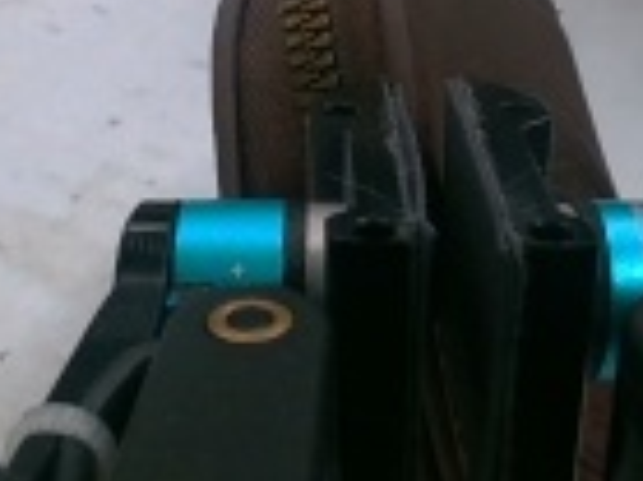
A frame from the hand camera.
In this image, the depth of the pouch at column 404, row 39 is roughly 4.6 in.
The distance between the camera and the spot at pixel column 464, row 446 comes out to 3.9 in.
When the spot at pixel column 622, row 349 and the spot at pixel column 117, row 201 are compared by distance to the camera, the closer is the spot at pixel column 622, row 349.
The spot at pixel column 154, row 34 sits 10.2 in from the camera.
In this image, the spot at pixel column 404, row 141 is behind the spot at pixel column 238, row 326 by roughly 0.9 in.
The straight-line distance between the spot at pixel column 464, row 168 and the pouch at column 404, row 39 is 1.1 in.
